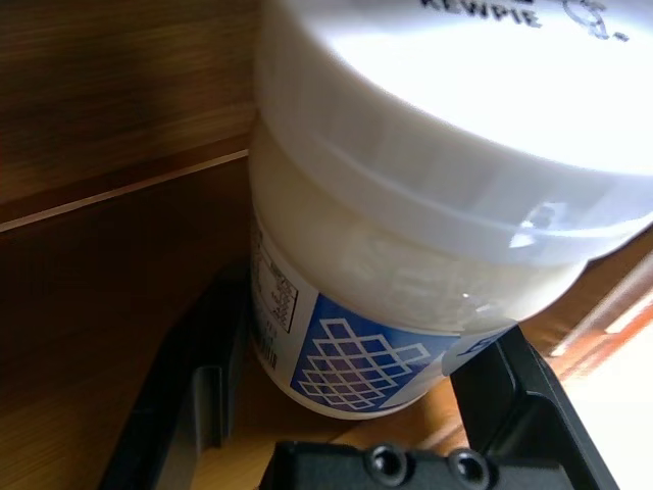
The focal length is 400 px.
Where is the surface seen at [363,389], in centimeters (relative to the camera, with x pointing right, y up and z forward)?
(0.7, -2.8, 7.8)

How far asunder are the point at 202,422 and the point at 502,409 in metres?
0.055

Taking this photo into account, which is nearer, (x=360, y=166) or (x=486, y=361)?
(x=360, y=166)

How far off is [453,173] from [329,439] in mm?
76

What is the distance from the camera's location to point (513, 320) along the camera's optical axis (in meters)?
0.061

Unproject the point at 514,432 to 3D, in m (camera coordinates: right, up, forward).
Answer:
(0.035, -0.035, 0.075)

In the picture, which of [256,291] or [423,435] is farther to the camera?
[423,435]

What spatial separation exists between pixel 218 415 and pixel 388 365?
3.3 centimetres

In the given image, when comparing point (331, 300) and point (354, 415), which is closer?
point (331, 300)

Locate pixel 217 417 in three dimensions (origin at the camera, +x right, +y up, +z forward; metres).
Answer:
(-0.020, -0.032, 0.075)

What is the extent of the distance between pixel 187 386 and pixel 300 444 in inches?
0.82

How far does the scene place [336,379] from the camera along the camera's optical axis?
3.01 inches

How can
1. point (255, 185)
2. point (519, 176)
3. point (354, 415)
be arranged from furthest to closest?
point (354, 415) → point (255, 185) → point (519, 176)

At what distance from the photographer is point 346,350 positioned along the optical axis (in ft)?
0.223

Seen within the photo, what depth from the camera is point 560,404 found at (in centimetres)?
6.8

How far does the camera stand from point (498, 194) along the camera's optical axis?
4.5 centimetres

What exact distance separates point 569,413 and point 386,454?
0.111 ft

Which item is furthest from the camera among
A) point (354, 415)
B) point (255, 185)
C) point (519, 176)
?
point (354, 415)

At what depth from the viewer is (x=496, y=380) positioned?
0.076m

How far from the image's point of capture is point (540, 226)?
0.159 ft

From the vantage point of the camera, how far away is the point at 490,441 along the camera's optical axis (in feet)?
0.258

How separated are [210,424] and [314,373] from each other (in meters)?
0.022

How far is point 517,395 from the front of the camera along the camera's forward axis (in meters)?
0.071
